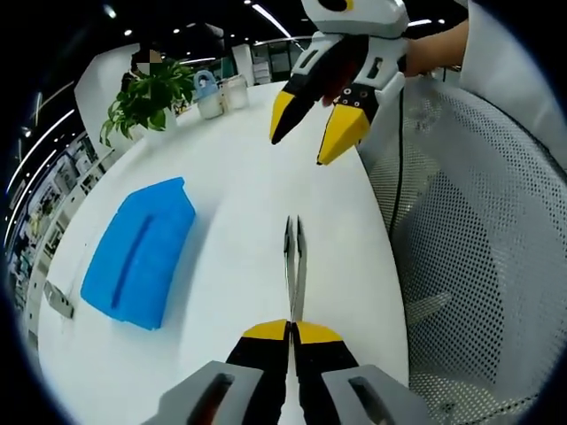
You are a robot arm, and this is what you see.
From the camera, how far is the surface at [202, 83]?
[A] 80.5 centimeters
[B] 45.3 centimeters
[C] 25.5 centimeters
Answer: [B]
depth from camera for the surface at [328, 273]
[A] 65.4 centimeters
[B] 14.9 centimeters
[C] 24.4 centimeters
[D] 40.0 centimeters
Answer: [B]
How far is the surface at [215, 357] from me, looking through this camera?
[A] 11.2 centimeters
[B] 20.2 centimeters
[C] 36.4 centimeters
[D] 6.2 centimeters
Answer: [A]
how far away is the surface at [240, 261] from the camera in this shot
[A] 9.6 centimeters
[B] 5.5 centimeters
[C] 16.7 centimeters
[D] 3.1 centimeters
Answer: [C]
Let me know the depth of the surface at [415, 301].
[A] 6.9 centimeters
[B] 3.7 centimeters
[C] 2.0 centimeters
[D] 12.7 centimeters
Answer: [D]
